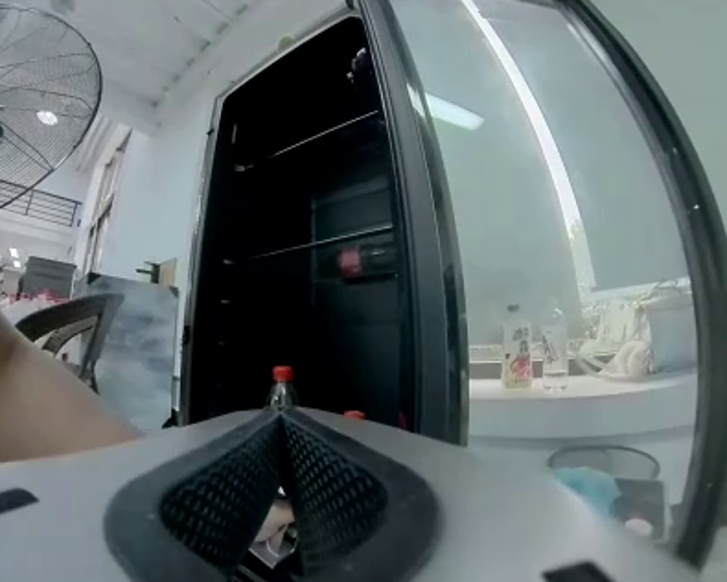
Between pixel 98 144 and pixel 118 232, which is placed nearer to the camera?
pixel 118 232

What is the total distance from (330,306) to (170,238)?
163.5cm

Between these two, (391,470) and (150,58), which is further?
(150,58)

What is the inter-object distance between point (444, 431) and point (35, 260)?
3293mm

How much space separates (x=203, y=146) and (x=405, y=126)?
2015mm

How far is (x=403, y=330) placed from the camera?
0.613ft

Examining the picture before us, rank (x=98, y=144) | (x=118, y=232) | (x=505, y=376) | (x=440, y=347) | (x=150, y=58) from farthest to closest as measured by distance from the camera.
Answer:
(x=98, y=144)
(x=118, y=232)
(x=150, y=58)
(x=505, y=376)
(x=440, y=347)

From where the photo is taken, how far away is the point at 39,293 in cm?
132.4

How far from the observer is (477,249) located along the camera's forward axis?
93.1 centimetres

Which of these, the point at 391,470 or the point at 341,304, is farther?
the point at 341,304

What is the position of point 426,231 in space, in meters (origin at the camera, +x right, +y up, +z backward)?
(0.042, 0.039, -0.185)

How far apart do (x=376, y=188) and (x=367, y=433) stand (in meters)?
0.610

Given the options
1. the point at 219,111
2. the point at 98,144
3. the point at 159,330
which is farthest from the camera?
the point at 98,144

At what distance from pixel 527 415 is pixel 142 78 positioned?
3652mm

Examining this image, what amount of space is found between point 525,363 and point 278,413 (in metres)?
0.854

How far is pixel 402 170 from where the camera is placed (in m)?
0.196

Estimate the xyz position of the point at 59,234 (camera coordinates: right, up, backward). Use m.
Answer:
(-7.656, 1.420, -4.301)

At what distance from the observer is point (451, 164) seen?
1002mm

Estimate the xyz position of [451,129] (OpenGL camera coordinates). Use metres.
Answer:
(0.372, 0.617, -1.013)

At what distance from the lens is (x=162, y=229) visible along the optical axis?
1.696 meters

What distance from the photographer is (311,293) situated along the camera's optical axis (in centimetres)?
66.4

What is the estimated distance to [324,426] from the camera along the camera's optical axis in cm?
9.7

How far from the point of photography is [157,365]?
1.217 meters
